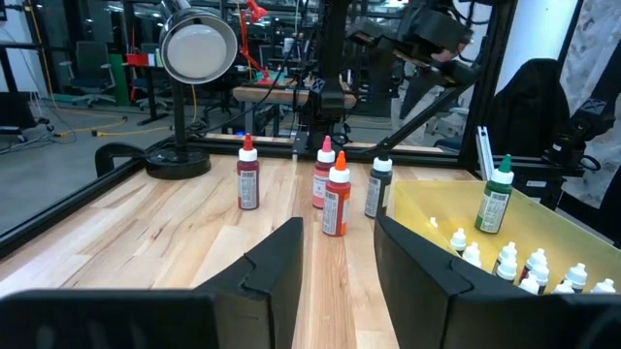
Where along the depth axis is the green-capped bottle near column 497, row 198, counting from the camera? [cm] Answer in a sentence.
The green-capped bottle near column 497, row 198 has a depth from the camera of 46 centimeters.
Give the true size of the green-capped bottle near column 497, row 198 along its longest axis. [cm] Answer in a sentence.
Measured end to end, the green-capped bottle near column 497, row 198 is approximately 12 centimeters.
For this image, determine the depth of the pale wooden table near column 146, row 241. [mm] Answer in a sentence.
The estimated depth of the pale wooden table near column 146, row 241 from the camera is 406 millimeters.
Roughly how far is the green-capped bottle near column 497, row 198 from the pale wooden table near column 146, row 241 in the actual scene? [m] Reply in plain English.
Straight-line distance, the green-capped bottle near column 497, row 198 to the pale wooden table near column 146, row 241: 0.49 meters.
